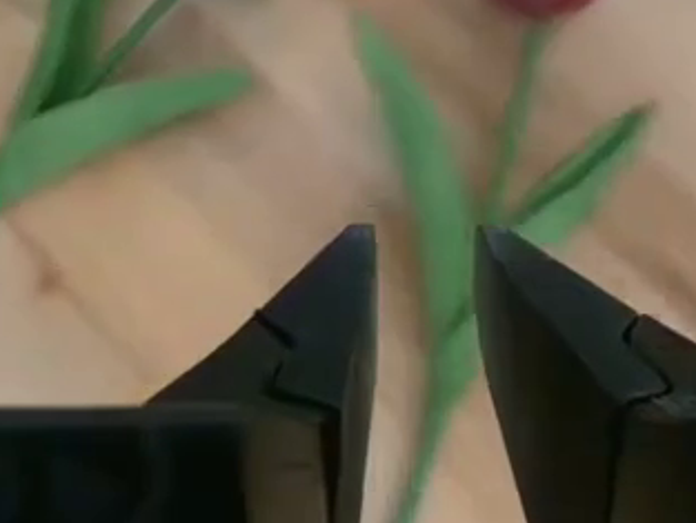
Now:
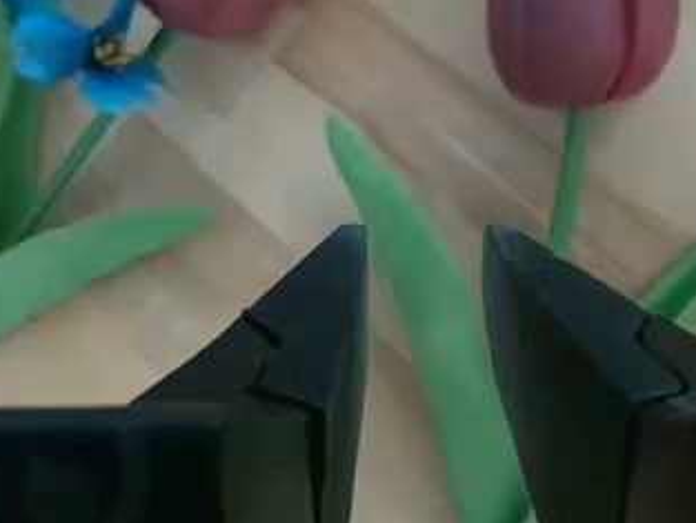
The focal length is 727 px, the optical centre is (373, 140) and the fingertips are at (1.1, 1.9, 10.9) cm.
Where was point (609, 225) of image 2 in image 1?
[551, 110]
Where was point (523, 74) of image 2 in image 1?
out of view
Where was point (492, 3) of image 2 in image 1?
out of view
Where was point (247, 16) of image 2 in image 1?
out of view
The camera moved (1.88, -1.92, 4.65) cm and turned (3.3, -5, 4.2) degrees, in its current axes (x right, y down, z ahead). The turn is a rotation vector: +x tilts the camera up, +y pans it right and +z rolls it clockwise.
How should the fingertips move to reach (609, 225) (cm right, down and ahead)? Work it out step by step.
Same point in image 1: (551, 110)
Lens distortion: small
Without the rotation = (551, 110) rotated by (-3.3, 5, -4.2) degrees = (618, 136)
Parallax in y = 136 - 225 = -89 px
Pixels from centre = 136 - 140 = -4 px
Depth = (focal length * move down - pixels from centre * move ahead) / parallax = (727 * (-1.92) - (-4) * 4.65) / (-89) = (-1395.84 - (-18.6)) / (-89) = -1377.24 / (-89) = 15.5 cm
Right of the camera = (x - centre x) * depth / focal length = (609 - 373) * 15.5 / 727 = 5.0 cm
Down from the camera = (y - centre y) * depth / focal length = (225 - 140) * 15.5 / 727 = 1.8 cm
Offset = (right, down, depth) - fingertips = (5.0, 1.8, 15.5) - (1.1, 1.9, 10.9) = (3.9, -0.1, 4.6) cm
Between the fingers? no
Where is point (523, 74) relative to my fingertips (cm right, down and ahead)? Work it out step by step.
Same point in image 1: out of view, so can't triangulate
Estimated depth: about 13.4 cm
Right of the camera = (x - centre x) * depth / focal length = (523 - 373) * 13.4 / 727 = 2.8 cm
Down from the camera = (y - centre y) * depth / focal length = (74 - 140) * 13.4 / 727 = -1.2 cm
Offset = (right, down, depth) - fingertips = (2.8, -1.2, 13.4) - (1.1, 1.9, 10.9) = (1.7, -3.1, 2.5) cm
Between the fingers? no
